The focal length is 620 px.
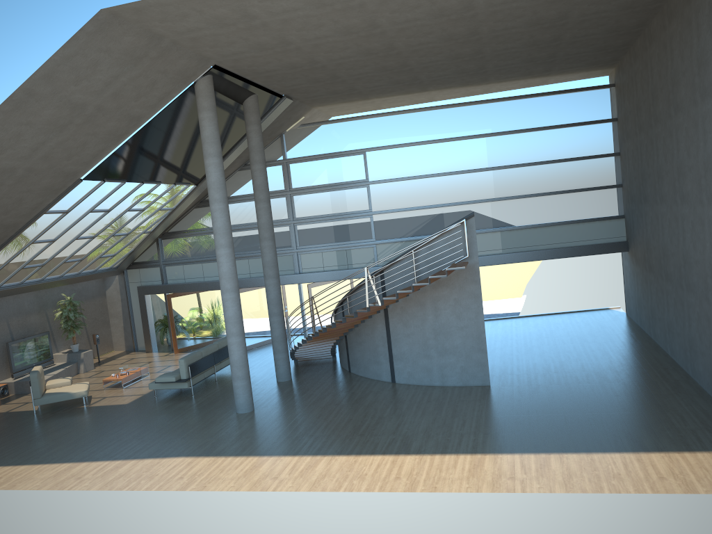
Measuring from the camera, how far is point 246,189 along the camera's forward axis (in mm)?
19130

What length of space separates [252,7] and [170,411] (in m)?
8.63

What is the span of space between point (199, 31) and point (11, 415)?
1039 centimetres

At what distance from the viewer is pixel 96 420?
13529 mm

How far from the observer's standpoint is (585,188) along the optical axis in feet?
57.9

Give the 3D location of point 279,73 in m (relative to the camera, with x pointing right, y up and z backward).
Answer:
(-1.69, 4.27, -13.59)

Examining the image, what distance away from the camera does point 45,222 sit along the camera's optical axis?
14046 mm

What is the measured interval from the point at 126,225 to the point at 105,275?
145 inches

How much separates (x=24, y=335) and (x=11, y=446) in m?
6.65

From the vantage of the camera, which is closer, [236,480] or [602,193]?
[236,480]

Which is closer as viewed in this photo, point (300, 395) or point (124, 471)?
point (124, 471)

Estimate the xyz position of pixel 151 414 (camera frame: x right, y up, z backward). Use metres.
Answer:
(-4.50, -3.23, -13.54)

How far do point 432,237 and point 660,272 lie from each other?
5875 millimetres

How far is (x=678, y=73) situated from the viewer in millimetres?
11119

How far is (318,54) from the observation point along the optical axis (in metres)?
12.4

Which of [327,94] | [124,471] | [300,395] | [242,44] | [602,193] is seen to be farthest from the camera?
[602,193]

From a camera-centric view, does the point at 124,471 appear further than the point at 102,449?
No

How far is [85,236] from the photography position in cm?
1635

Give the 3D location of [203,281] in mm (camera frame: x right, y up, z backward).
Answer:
(-4932, -461, -19925)

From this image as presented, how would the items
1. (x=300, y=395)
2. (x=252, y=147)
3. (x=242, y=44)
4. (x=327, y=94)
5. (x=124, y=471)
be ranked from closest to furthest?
(x=124, y=471)
(x=242, y=44)
(x=300, y=395)
(x=252, y=147)
(x=327, y=94)

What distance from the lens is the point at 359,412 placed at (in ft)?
39.6

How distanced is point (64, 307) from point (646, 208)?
16.6 m

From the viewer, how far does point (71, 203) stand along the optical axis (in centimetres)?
1395
